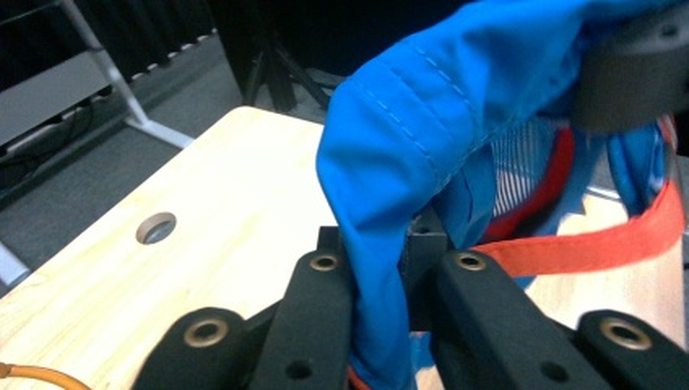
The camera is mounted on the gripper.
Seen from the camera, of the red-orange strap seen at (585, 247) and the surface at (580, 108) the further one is the red-orange strap seen at (585, 247).
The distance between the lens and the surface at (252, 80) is 1.5 meters.
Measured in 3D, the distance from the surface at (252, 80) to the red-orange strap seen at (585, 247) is 1.5 meters.
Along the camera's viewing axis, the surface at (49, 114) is 1.4 meters out.
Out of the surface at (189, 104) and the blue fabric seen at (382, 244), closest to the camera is the blue fabric seen at (382, 244).
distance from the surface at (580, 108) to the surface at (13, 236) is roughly 1.8 meters
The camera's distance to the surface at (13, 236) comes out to 1.3 meters.
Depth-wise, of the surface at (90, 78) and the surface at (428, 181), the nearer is the surface at (428, 181).
